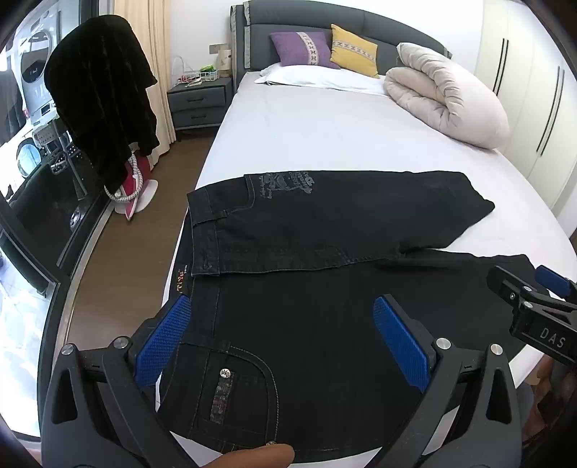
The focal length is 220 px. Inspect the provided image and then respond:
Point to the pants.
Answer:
(325,288)

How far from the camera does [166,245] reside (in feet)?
2.732

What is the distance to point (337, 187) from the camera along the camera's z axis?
0.348m

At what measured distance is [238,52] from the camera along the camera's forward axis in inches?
47.85

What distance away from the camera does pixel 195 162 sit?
124.0 centimetres

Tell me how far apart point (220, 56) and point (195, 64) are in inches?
8.17

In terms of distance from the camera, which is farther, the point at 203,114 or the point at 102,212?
the point at 203,114

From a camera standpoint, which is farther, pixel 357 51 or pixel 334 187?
pixel 357 51

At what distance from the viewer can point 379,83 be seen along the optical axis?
1.011m

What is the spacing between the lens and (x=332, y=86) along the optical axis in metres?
0.938

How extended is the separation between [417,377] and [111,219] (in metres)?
1.299

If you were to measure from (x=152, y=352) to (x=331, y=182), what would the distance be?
0.341 metres

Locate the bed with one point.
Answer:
[325, 137]

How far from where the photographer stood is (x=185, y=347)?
0.185 metres

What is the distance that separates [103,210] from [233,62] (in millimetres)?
1350

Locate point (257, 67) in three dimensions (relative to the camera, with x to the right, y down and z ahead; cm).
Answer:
(-17.7, -119.2, 125.1)

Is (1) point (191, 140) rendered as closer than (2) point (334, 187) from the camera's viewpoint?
No

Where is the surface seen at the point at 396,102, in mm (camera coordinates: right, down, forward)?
(578, -673, 880)

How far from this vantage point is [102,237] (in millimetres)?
847
